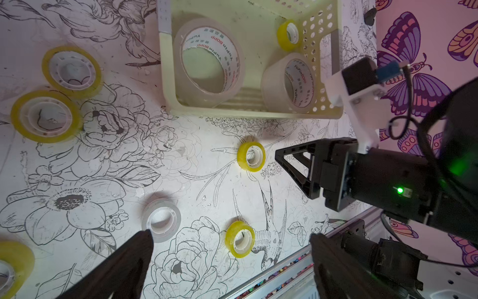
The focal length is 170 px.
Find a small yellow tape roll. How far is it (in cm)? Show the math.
Pixel: (239, 233)
Edge pixels: (226, 231), (252, 248)
Apparent size = √((252 − 226)² + (248 − 231)²) = 31 px
Actual size ≈ 5.3 cm
Distance = focal length × actual size ÷ apparent size = 170 × 5.3 ÷ 31 = 29.1 cm
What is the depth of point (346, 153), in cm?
16.2
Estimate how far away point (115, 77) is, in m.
0.20
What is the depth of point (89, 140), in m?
0.19
